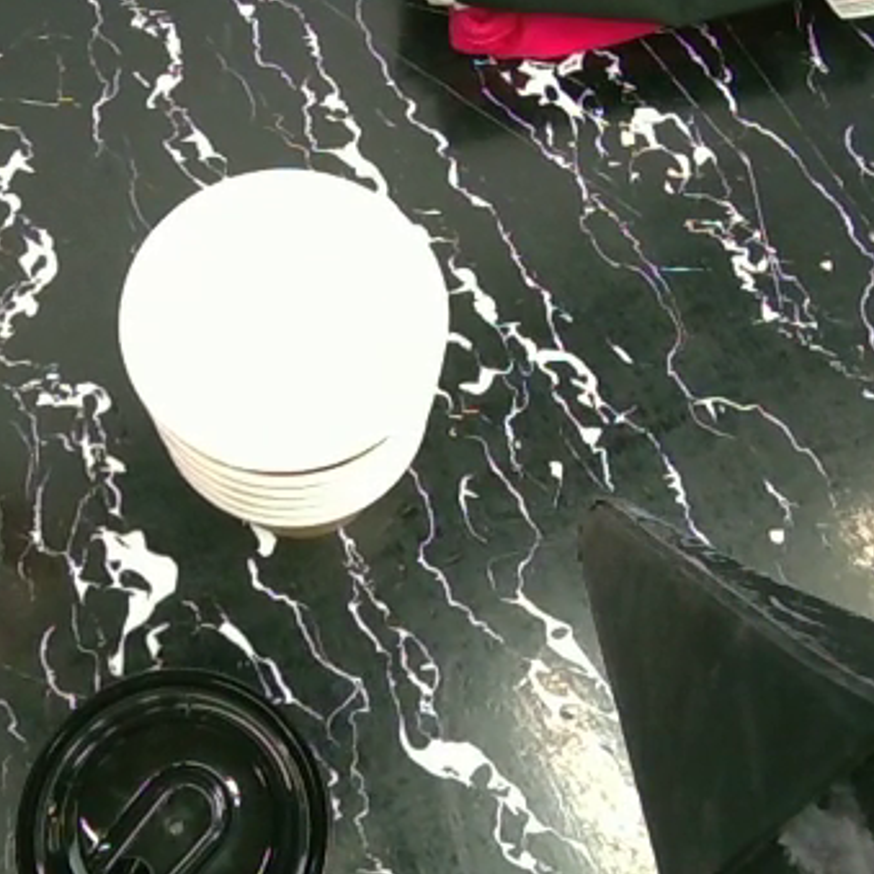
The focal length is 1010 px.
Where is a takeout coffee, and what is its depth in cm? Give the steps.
Position in the image: (174, 834)
Edges: (16, 836), (326, 836)
Size in the image = 326 - 16 = 310 px
Real size ~ 9.2 cm
Depth = focal length * real size / size in the image = 1010 * 9.2 / 310 = 30.0 cm
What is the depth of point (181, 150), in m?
0.47
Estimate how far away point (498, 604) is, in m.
0.40
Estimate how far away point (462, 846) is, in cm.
36.7
